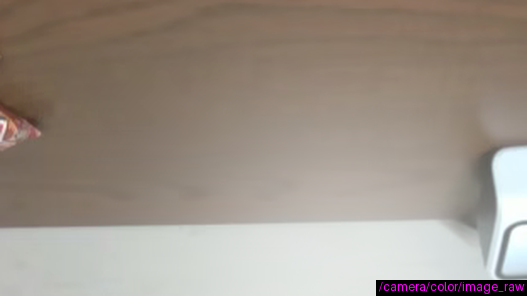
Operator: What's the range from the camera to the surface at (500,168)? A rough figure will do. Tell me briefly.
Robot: Maybe 0.45 meters.
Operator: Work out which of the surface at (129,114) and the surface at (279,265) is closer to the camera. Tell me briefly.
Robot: The surface at (129,114) is in front.
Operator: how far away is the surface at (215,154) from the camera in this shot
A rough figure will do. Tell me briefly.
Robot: I'd say 0.49 meters.
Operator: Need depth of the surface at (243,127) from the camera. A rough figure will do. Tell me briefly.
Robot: Its depth is about 0.45 meters.
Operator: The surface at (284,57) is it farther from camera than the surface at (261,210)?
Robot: No
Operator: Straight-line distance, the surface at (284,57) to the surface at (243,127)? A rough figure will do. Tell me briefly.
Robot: Looks like 0.09 meters.
